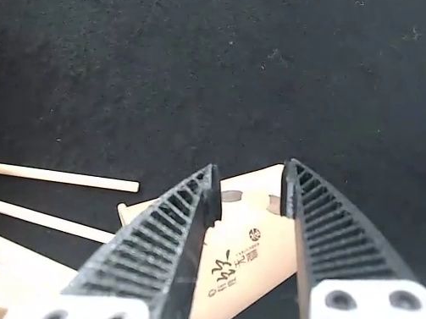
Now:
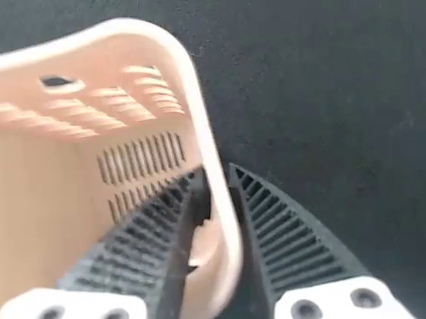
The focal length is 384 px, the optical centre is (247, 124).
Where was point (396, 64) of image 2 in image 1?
out of view
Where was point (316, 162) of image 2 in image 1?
[324, 49]
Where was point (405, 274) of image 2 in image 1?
[379, 160]
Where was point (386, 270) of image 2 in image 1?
[364, 153]
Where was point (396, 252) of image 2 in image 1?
[376, 141]
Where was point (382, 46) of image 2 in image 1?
out of view
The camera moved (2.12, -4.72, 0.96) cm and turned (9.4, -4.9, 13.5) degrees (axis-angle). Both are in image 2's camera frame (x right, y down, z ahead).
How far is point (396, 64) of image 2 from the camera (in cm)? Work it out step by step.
Same point in image 1: out of view, so can't triangulate
Depth ≈ 28.1 cm
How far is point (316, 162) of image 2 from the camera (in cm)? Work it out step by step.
Same point in image 1: (324, 49)
Lens distortion: small
Corrected for the turn = (324, 49) rotated by (-9.4, 4.9, -13.5) degrees = (344, 92)
Shift in y = 92 - 162 = -70 px
Pixels from centre = 92 - 124 = -32 px
Depth = (focal length * move down - pixels from centre * move ahead) / shift = (384 * (-4.72) - (-32) * 0.96) / (-70) = (-1812.48 - (-30.72)) / (-70) = -1781.76 / (-70) = 25.5 cm
